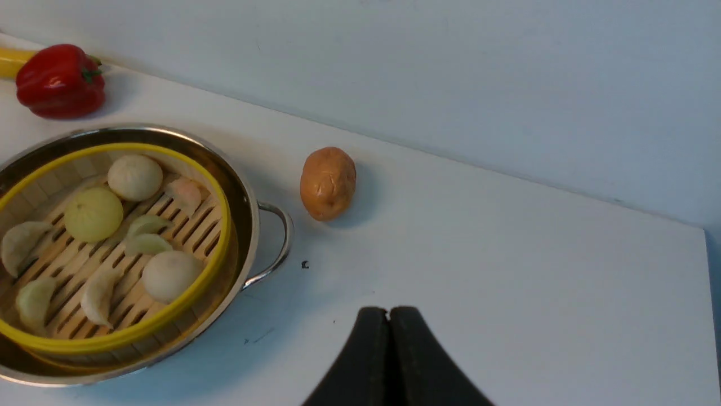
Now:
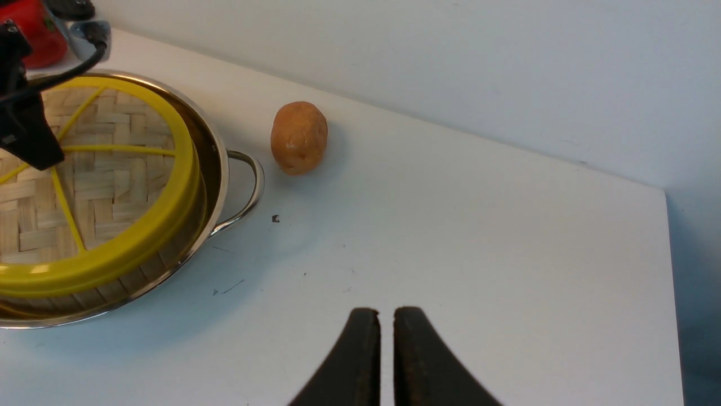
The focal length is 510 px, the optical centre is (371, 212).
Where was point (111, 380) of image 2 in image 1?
out of view
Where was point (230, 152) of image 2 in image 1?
[260, 204]
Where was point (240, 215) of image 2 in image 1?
[271, 268]
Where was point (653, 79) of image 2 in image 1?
[688, 121]
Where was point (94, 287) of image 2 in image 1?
[130, 344]
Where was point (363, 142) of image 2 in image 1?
[391, 184]
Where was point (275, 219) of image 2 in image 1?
[304, 265]
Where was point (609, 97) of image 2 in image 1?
[643, 138]
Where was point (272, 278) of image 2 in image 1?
[302, 326]
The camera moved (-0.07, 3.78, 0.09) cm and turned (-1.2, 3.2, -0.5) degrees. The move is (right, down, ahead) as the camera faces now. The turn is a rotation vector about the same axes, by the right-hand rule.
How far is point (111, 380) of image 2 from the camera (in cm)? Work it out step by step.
Same point in image 1: out of view, so can't triangulate
Estimated depth ≈ 44.4 cm
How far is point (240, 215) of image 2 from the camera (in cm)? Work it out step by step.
Same point in image 1: (271, 268)
Lens distortion: small
With the camera's turn undone = (271, 268) rotated by (1.2, -3.2, 0.5) degrees = (241, 257)
Shift in y = 257 - 215 = 42 px
Pixels from centre = 257 - 212 = 45 px
Depth = (focal length * move down - pixels from centre * move ahead) / shift = (510 * 3.78 - 45 * 0.09) / 42 = (1927.8 - 4.05) / 42 = 1923.75 / 42 = 45.8 cm
